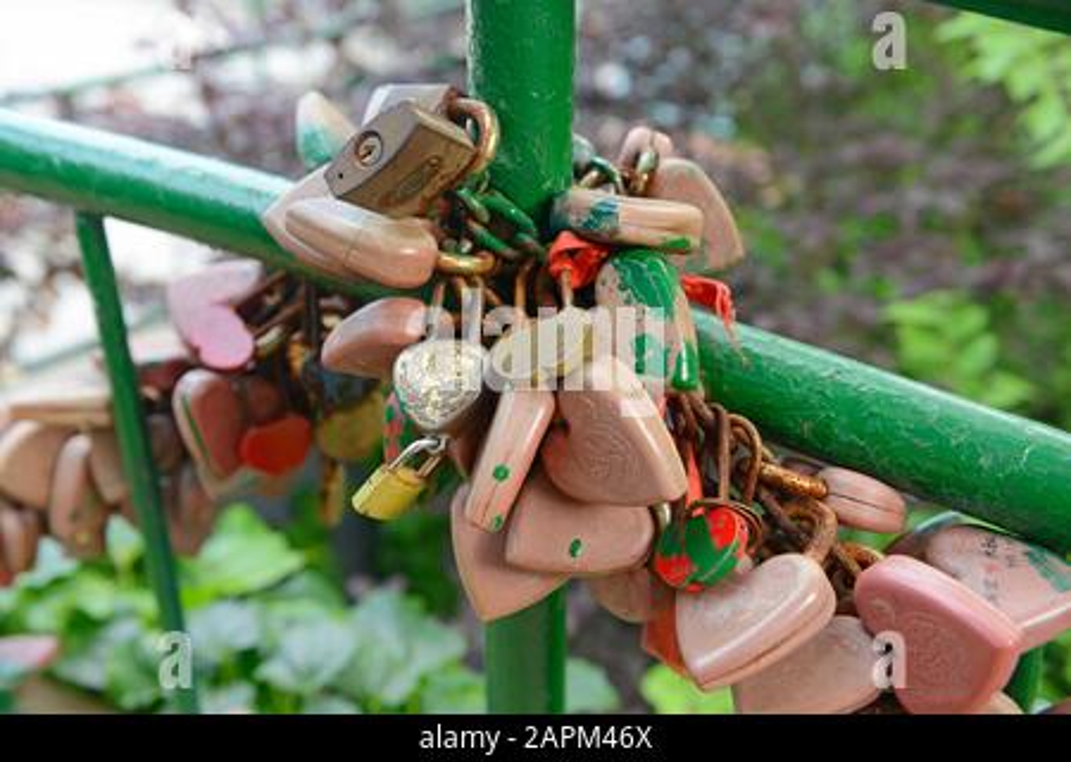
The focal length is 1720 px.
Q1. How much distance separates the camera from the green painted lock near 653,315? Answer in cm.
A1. Close to 48.6 cm.

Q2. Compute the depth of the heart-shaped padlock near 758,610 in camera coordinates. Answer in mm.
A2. I'd estimate 485 mm.

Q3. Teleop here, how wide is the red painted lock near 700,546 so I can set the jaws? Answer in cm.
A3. My estimate is 2.9 cm.

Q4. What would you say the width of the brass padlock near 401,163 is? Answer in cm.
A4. About 4.2 cm across.

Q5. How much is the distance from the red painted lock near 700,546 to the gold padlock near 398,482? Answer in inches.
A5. I'd say 3.6 in.

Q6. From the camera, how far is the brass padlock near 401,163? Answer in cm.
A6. Somewhere near 48.1 cm.

